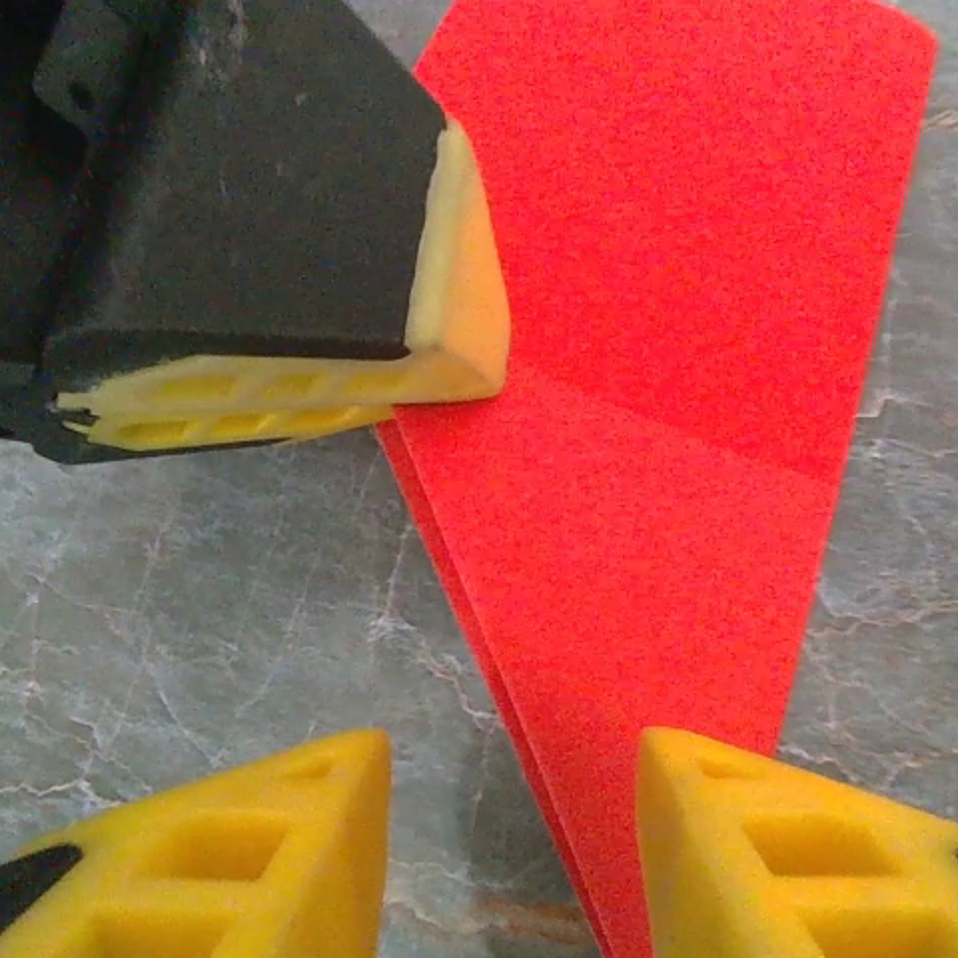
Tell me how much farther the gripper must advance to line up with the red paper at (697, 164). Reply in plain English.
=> Projected onto the approach axis, the distance from the fingertips to the red paper comes to 99 millimeters.
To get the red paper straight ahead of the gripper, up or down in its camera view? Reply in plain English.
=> From the wrist cam's viewpoint, getting the tool on the red paper means going up.
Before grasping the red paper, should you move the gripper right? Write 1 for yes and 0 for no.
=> 1
